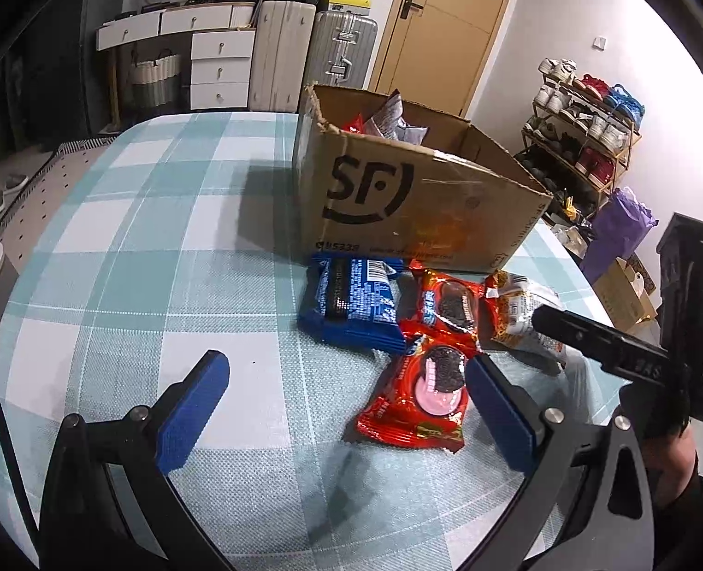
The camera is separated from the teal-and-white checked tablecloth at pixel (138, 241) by 19.0 centimeters.
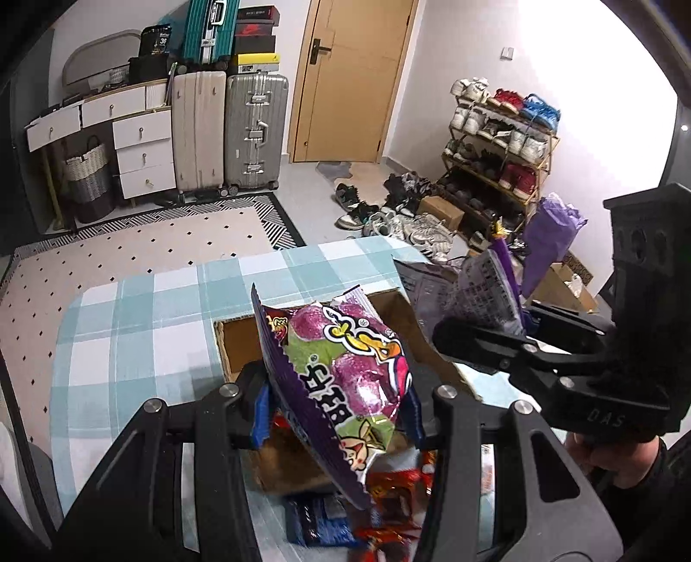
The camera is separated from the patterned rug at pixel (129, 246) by 99.2 centimeters.
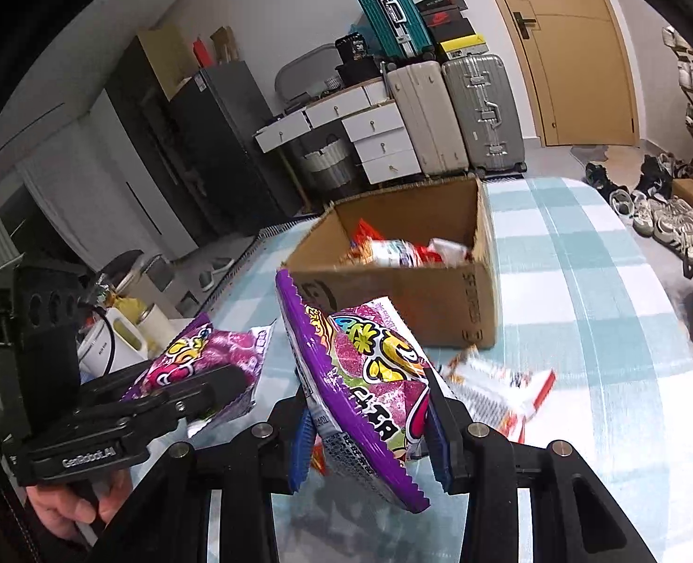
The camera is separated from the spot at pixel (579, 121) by 131.5 centimeters.
